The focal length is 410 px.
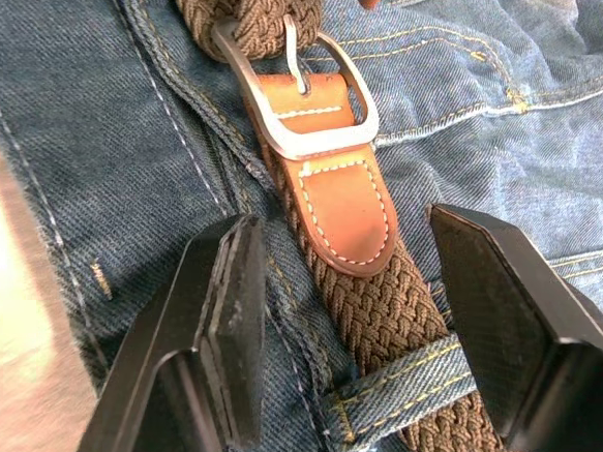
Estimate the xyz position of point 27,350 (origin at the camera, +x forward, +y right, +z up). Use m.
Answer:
(0.083, -0.056, -0.025)

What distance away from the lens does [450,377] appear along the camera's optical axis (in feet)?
0.312

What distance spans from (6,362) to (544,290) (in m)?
0.100

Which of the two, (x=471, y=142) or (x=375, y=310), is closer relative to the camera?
(x=375, y=310)

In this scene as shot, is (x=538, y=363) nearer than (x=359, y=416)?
Yes

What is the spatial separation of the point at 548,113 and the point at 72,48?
0.685 ft

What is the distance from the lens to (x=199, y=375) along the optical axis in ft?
0.197

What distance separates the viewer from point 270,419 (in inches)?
3.56

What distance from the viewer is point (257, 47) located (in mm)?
111

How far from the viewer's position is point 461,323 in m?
0.090

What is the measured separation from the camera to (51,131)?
3.45 inches

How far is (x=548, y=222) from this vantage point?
0.174 metres

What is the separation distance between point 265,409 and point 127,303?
3.8 cm

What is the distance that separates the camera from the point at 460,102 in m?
0.162

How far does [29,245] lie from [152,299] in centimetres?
3.9

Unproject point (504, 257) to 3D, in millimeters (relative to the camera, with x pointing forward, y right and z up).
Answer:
(69, 35, -5)

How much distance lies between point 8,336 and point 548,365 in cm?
9.9

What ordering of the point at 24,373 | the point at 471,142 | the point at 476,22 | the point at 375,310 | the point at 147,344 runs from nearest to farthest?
the point at 147,344, the point at 24,373, the point at 375,310, the point at 471,142, the point at 476,22

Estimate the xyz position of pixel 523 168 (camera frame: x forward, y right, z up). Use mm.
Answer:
(176, 97, 25)

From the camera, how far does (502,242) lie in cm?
7.3

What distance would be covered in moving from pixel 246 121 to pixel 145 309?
63 millimetres

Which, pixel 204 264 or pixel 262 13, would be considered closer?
pixel 204 264

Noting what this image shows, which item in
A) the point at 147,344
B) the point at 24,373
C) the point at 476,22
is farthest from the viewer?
the point at 476,22
